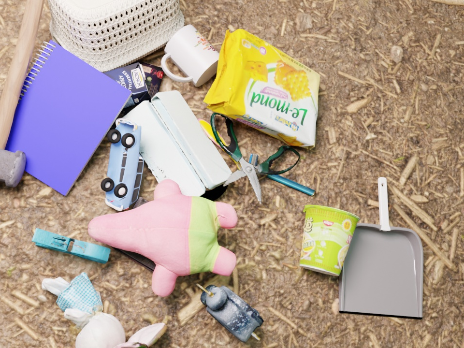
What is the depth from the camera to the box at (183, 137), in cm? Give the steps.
Edge pixels: (143, 101), (205, 194)
Actual size across the view ≈ 19.9 cm
Apparent size = √((205 - 143)² + (194 - 101)²) = 112 px
Focal length ≈ 440 px
Distance = focal length · actual size / apparent size = 440 · 19.9 / 112 = 78.2 cm
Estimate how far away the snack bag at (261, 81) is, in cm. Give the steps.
Edge pixels: (217, 65), (318, 110)
Actual size across the view ≈ 20.5 cm
Apparent size = √((318 - 217)² + (110 - 65)²) = 111 px
Distance = focal length · actual size / apparent size = 440 · 20.5 / 111 = 81.3 cm
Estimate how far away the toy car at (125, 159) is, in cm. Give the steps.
Edge pixels: (129, 121), (117, 211)
Actual size across the view ≈ 15.3 cm
Apparent size = √((129 - 117)² + (211 - 121)²) = 91 px
Distance = focal length · actual size / apparent size = 440 · 15.3 / 91 = 74.0 cm
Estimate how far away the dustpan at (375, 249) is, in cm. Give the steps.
Edge pixels: (384, 177), (380, 315)
Actual size across the view ≈ 25.9 cm
Apparent size = √((384 - 380)² + (315 - 177)²) = 138 px
Distance = focal length · actual size / apparent size = 440 · 25.9 / 138 = 82.6 cm
